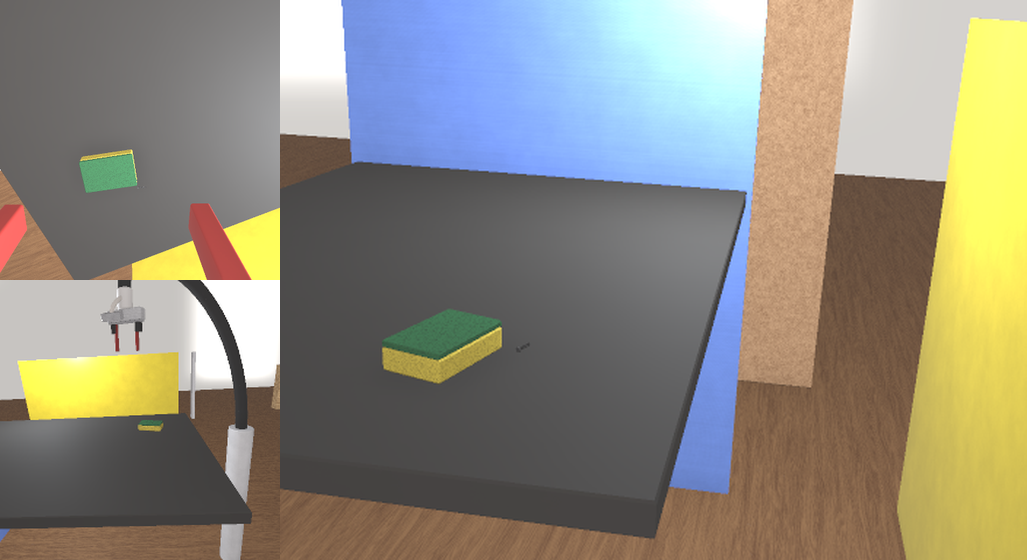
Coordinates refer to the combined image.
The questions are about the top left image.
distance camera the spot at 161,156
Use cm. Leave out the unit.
44.5

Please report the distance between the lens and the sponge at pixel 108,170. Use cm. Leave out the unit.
41.7

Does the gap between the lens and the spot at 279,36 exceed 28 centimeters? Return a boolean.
true

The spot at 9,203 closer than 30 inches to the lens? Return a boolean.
false

